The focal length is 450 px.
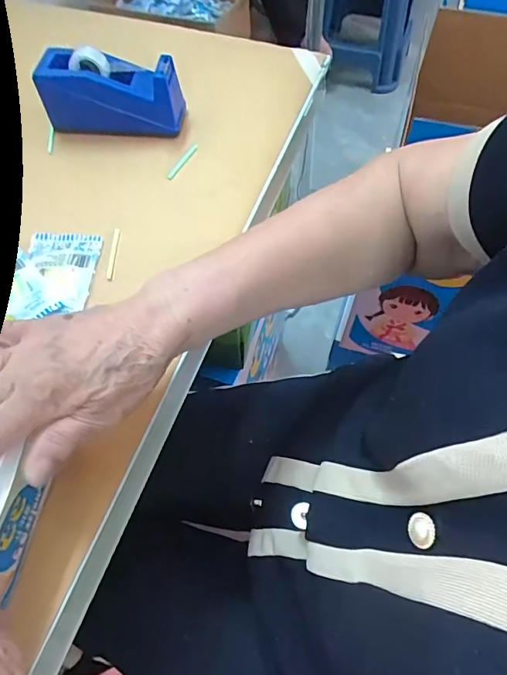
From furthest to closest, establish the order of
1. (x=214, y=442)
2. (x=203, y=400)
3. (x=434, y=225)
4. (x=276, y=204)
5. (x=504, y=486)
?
1. (x=276, y=204)
2. (x=203, y=400)
3. (x=214, y=442)
4. (x=434, y=225)
5. (x=504, y=486)

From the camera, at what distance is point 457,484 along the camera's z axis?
208mm

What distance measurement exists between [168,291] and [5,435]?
4.97 inches

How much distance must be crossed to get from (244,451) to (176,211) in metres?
0.282

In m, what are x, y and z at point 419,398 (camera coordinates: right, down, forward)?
(0.101, 0.037, 0.271)

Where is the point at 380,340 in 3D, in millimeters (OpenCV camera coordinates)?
(225, 5, 787)

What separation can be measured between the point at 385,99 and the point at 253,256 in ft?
5.158

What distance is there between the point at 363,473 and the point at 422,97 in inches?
22.74

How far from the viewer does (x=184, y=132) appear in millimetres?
532

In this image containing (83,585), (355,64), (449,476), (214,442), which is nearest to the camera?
(449,476)

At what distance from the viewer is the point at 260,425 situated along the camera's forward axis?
1.577ft

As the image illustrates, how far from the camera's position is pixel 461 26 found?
524 mm

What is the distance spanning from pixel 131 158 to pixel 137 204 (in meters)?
0.049

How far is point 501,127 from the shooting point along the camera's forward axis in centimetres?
25.6

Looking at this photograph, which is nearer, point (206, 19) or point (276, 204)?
point (276, 204)

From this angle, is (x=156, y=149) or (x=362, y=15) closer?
(x=156, y=149)

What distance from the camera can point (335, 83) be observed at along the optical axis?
1.665m

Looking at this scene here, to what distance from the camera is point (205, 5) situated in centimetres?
124.4

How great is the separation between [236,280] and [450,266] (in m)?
0.167

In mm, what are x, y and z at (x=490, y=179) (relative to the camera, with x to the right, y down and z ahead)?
(138, -92, 260)

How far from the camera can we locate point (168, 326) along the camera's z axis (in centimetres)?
28.1

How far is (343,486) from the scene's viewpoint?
1.012 ft

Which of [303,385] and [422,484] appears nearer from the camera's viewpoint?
[422,484]
